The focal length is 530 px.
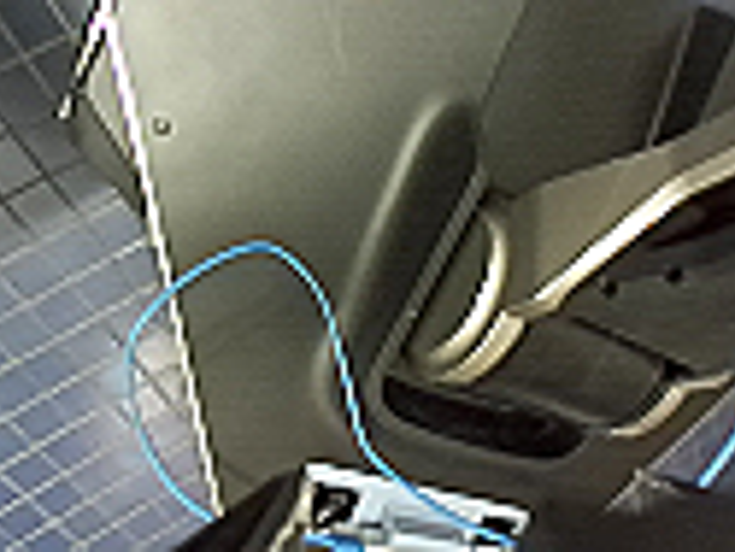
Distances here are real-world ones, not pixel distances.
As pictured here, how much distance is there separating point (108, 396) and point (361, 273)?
0.47 meters

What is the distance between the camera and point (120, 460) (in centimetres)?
68.9

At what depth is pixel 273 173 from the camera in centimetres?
32.7

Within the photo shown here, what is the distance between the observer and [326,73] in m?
0.33

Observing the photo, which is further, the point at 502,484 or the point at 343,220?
the point at 502,484

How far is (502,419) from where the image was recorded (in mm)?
455

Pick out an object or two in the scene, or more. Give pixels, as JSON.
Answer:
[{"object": "blue cable", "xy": [261, 249]}]

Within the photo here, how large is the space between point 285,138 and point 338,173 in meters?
0.04

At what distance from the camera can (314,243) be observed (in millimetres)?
343

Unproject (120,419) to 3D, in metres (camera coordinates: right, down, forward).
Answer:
(-0.316, 0.185, 0.673)

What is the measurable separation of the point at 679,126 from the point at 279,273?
370 millimetres

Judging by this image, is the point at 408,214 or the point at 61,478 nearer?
the point at 408,214

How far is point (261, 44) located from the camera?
12.30 inches

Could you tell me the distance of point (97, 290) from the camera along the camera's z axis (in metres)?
0.62

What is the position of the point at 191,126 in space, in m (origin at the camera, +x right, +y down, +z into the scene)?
(-0.101, -0.086, 0.307)

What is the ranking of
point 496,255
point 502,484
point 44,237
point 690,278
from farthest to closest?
point 44,237 > point 502,484 > point 496,255 > point 690,278

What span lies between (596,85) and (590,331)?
23.7 centimetres

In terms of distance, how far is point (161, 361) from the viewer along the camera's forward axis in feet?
2.19
